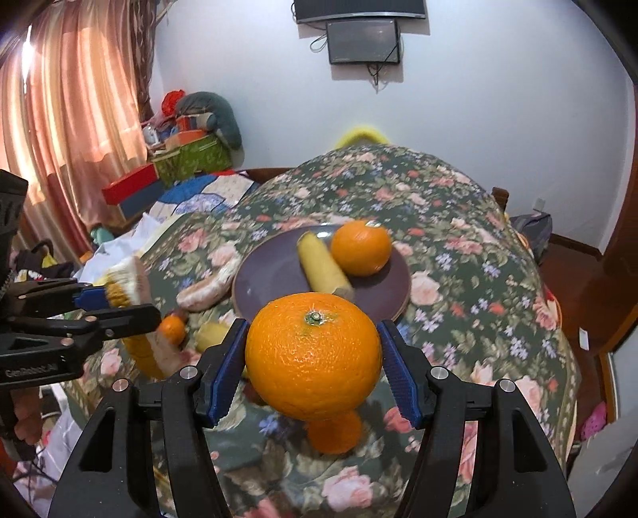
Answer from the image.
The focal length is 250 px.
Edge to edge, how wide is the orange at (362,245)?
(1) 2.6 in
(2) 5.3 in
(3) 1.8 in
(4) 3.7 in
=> (1) 2.6 in
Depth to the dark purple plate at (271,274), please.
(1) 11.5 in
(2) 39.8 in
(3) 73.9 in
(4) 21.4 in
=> (1) 11.5 in
